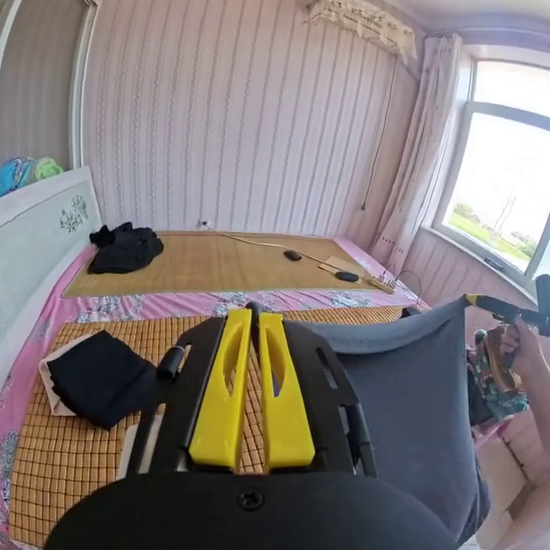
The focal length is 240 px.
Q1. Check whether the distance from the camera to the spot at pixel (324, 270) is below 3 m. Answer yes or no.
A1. yes

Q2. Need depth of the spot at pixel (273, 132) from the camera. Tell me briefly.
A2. 2.00 m or so.

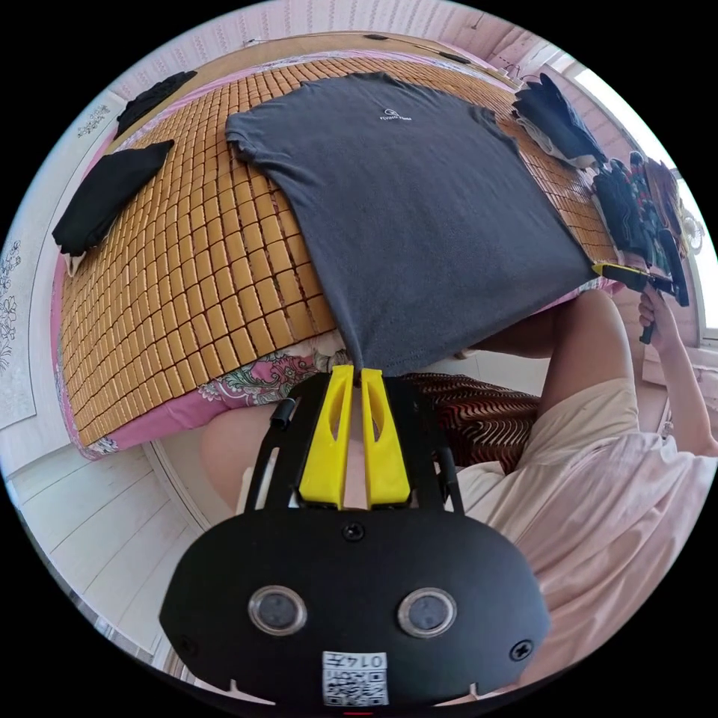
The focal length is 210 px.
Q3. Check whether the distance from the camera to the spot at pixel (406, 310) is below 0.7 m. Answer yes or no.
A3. yes

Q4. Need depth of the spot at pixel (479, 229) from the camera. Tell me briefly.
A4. 0.28 m or so.

